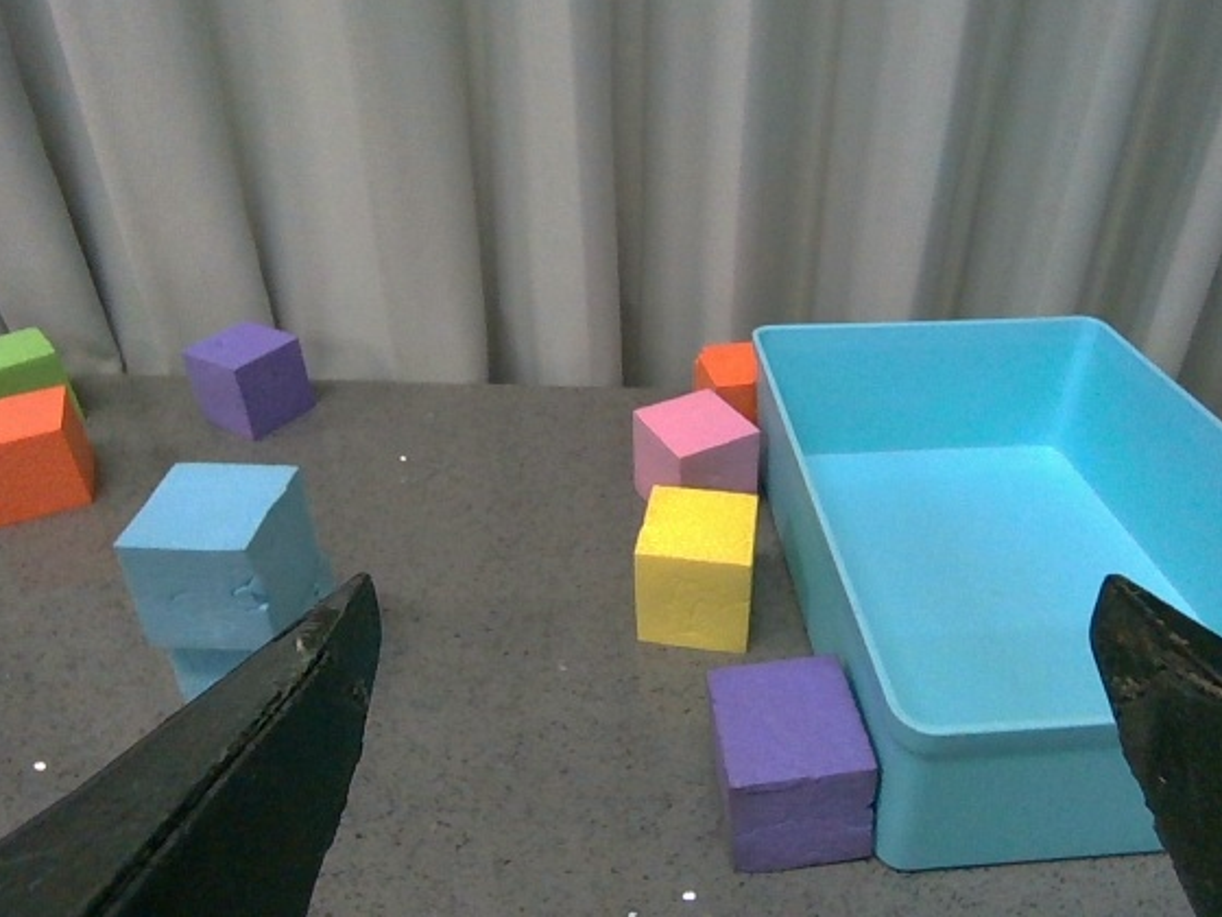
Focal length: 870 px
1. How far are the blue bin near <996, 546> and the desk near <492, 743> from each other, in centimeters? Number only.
32.0
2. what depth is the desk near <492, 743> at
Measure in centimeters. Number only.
41.6
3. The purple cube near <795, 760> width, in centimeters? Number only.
6.0
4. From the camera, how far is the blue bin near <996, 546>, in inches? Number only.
21.0
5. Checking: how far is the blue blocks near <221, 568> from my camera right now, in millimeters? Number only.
371
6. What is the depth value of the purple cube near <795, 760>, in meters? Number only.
0.337
